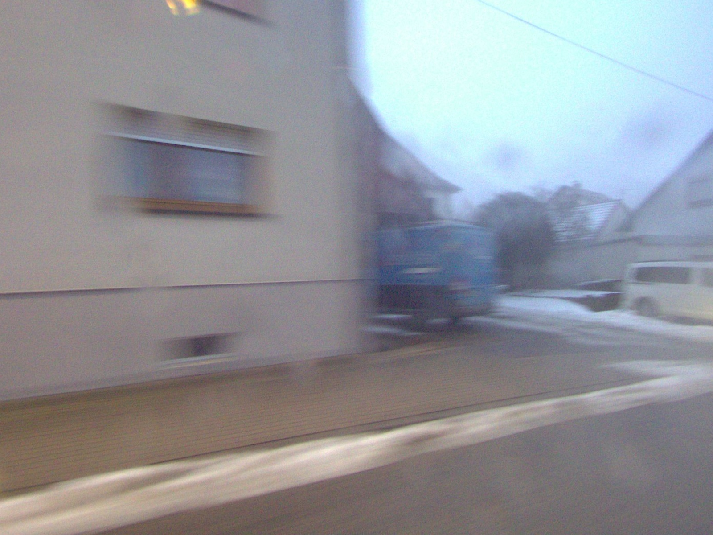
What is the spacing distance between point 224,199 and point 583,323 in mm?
9637

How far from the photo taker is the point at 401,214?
1826cm

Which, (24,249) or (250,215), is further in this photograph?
(250,215)

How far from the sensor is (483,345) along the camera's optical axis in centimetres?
842

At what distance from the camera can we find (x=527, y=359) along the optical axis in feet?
23.0

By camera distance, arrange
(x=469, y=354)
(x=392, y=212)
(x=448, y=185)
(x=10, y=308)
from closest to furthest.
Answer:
(x=10, y=308)
(x=469, y=354)
(x=392, y=212)
(x=448, y=185)

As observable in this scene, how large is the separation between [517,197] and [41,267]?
55.1 ft

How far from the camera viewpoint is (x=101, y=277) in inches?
198

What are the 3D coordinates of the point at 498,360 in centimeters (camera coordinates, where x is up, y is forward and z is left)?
(-138, 685, -221)

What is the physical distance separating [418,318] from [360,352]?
2.99 metres

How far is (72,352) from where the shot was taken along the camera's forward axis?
4830mm

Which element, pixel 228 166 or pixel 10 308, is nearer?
pixel 10 308

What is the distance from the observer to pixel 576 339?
9.09m

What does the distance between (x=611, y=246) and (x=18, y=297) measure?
720 inches

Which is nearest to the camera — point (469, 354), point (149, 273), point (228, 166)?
point (149, 273)

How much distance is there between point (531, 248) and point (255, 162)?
14659 millimetres

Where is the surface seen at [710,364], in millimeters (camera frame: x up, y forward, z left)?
(-1494, 7104, -5679)

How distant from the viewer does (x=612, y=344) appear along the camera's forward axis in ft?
28.4

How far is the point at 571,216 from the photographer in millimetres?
15896

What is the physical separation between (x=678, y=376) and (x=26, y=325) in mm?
8255

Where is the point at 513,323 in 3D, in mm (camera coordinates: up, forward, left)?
(-1406, 11463, -4086)

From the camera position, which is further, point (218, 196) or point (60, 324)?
point (218, 196)

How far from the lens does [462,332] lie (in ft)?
32.7
